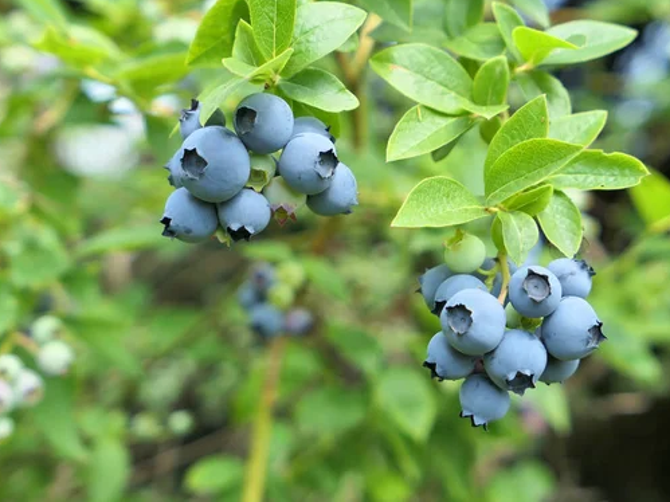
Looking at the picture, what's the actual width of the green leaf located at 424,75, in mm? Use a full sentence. To grasp the green leaf located at 424,75, the gripper must open about 12 mm.
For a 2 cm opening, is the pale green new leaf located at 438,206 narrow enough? yes
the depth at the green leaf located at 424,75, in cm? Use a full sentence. The distance between the lens and the green leaf located at 424,75 is 23.8 cm.
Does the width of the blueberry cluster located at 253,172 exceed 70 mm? no
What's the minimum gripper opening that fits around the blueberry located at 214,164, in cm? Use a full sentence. The width across the blueberry located at 214,164 works out to 1.4 cm.
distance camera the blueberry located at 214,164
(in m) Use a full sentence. The z-distance from the camera to the blueberry located at 214,164 is 0.204 m.
